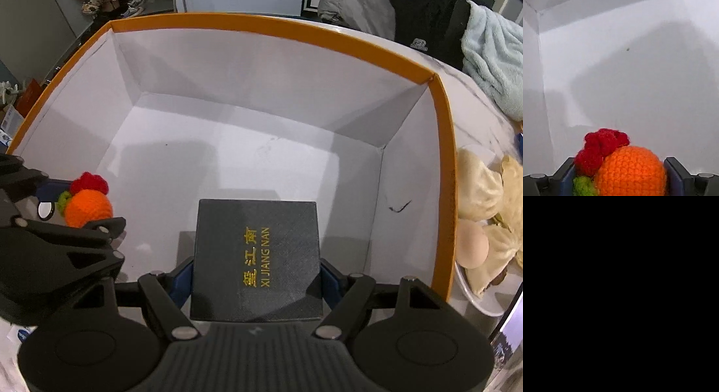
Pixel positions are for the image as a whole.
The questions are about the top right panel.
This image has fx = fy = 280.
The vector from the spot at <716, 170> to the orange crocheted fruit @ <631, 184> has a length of 86 millimeters.
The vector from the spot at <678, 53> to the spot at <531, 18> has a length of 126 millimeters.
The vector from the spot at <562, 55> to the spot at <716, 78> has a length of 122 millimeters.
